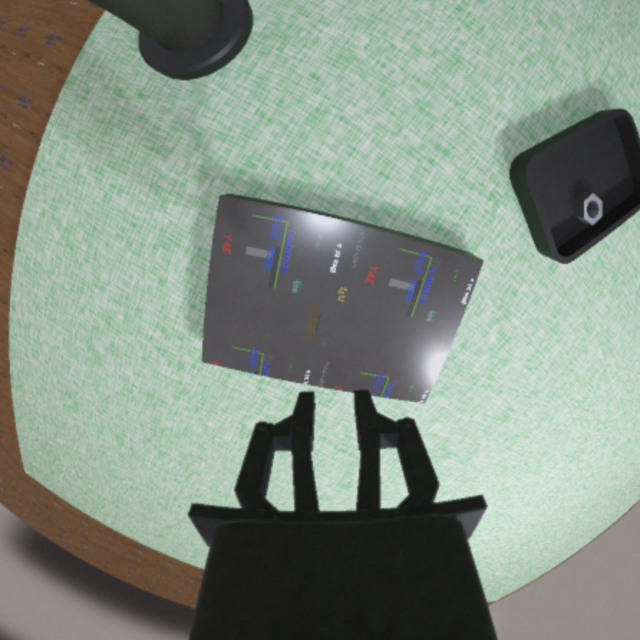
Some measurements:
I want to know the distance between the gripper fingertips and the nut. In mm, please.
286

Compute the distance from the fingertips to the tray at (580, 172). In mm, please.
286

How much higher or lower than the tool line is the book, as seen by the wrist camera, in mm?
up: 13

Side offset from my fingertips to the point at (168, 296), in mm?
left: 141

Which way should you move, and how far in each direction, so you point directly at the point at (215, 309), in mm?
left: 88, then up: 7

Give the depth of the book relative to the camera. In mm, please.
237

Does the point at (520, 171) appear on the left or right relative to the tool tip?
right

